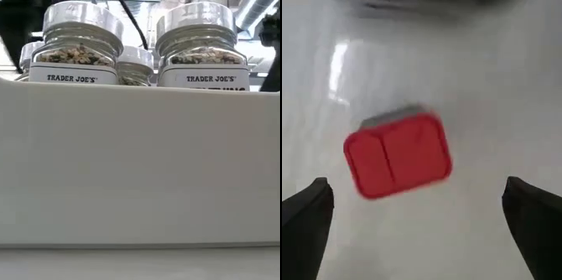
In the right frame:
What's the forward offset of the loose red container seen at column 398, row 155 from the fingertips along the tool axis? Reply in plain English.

The axial distance from the jaws to the loose red container seen at column 398, row 155 is 0.065 m.

